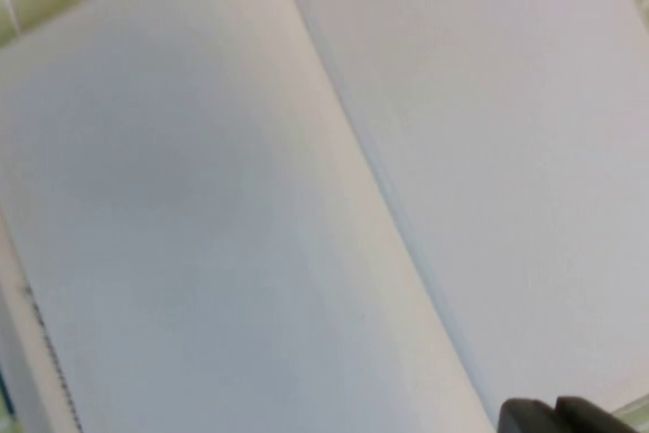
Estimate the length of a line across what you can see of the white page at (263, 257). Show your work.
Actual size: about 17.4 cm
Edge pixels: (54, 341), (385, 210)
Apparent size = sqrt((385 - 54)^2 + (341 - 210)^2) = 356 px
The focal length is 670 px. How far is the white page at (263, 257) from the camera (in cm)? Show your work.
Distance = focal length * actual size / apparent size = 670 * 17.4 / 356 = 32.7 cm
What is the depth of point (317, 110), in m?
0.35
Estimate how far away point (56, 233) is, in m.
0.33
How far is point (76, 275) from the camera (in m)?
0.32
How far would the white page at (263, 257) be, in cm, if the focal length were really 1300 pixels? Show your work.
Distance = focal length * actual size / apparent size = 1300 * 17.4 / 356 = 63.5 cm
